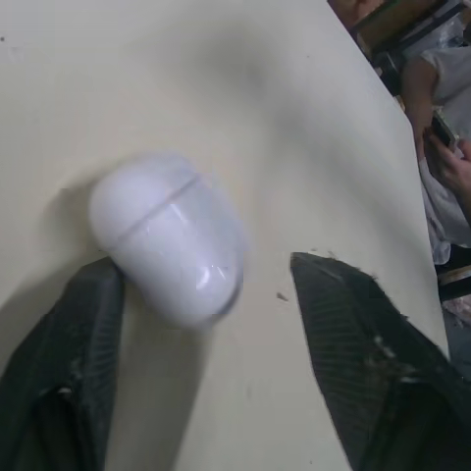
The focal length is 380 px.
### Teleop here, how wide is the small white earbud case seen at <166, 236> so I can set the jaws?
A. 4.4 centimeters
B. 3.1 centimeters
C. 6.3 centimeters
A

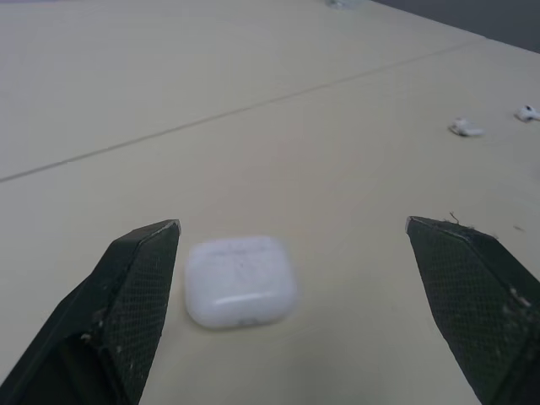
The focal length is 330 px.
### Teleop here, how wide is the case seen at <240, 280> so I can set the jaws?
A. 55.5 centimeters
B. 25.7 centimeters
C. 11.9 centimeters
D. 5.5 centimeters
D

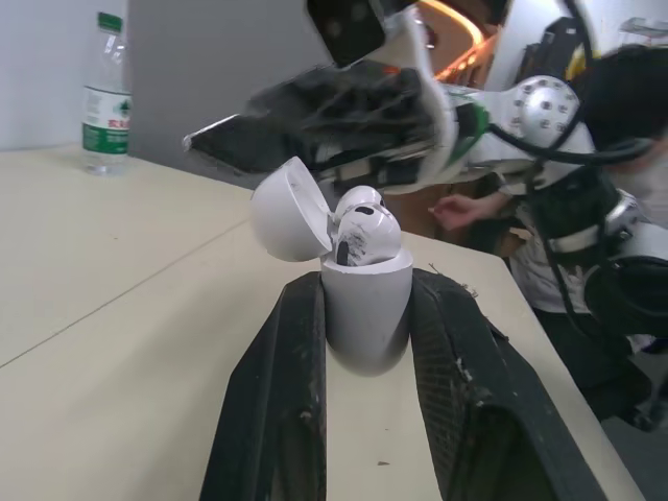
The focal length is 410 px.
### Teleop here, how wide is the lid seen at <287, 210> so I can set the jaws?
1.8 centimeters

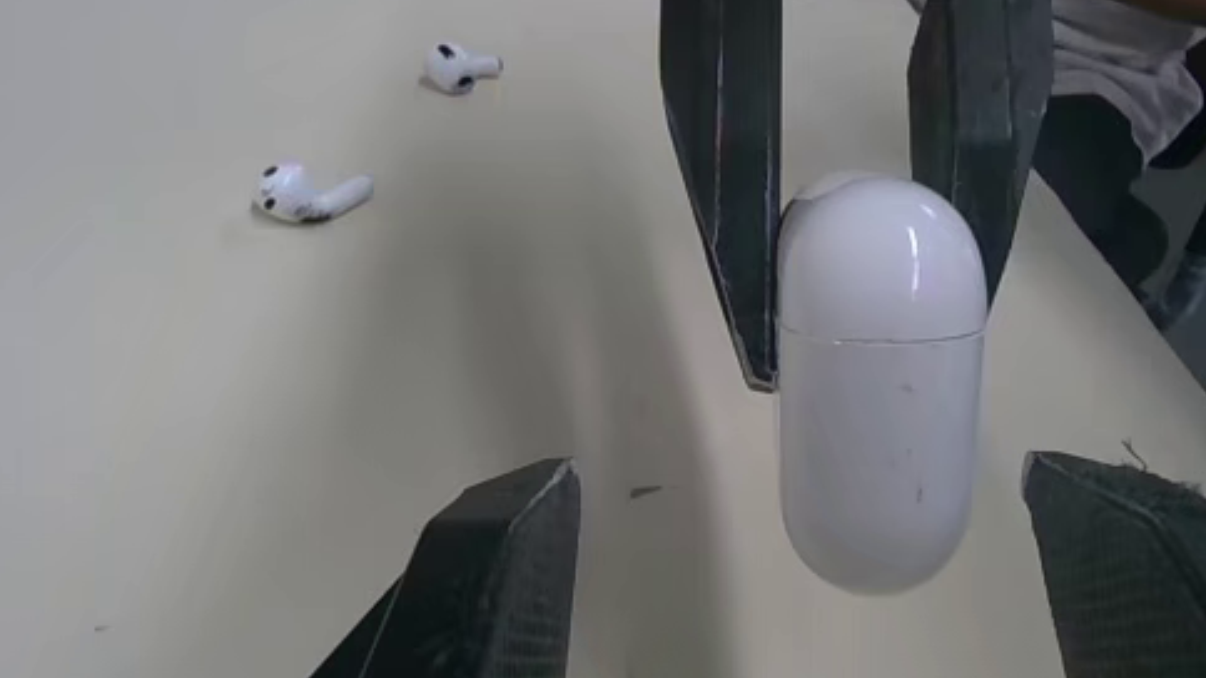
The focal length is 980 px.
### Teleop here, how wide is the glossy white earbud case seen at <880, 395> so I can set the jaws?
2.0 centimeters

